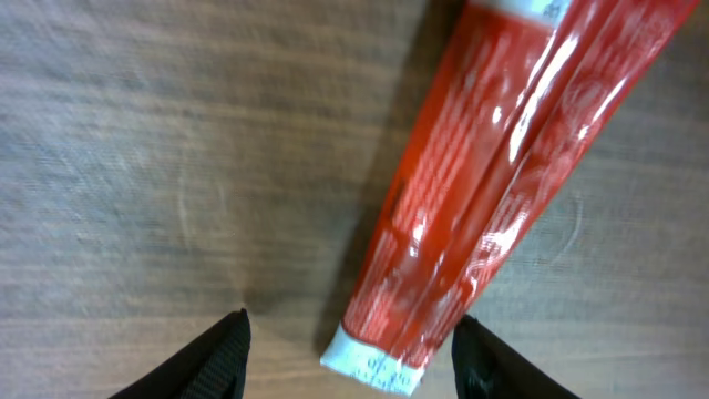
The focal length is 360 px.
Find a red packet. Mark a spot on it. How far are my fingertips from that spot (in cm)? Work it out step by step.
Where the fingertips would meet: pixel (350, 330), depth ~ 9.5 cm
Red packet: pixel (547, 59), depth ~ 5.5 cm
Ahead = object depth - fingertip depth = 5.5 - 9.5 = -4.0 cm
Right of the fingertips ~ 3.1 cm
Down from the fingertips ~ -5.6 cm
Straight-line distance = sqrt(ahead**2 + right**2 + down**2) = sqrt((-4.0)**2 + 3.1**2 + (-5.6)**2) = 7.5 cm
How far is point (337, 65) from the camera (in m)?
0.063
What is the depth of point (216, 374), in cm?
7.3
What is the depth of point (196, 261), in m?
0.086
